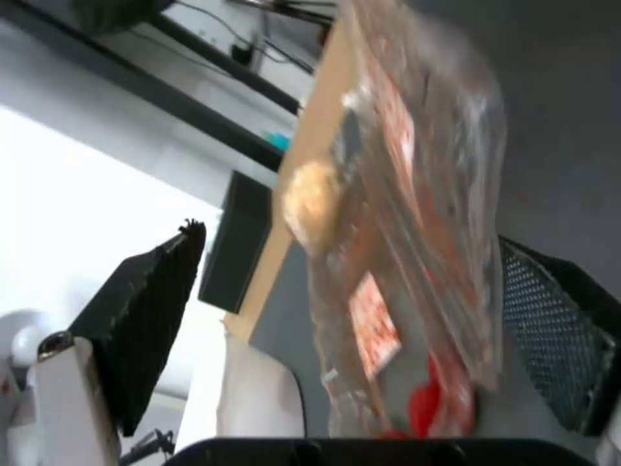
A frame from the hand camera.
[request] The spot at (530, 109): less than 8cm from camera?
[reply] no
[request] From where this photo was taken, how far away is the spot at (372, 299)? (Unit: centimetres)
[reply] 26.0cm
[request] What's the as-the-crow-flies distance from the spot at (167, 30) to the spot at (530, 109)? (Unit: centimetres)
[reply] 122.0cm
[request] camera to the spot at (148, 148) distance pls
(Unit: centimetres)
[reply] 76.4cm
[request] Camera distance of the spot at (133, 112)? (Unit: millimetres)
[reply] 816mm
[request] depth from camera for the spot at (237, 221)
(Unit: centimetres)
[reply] 63.5cm
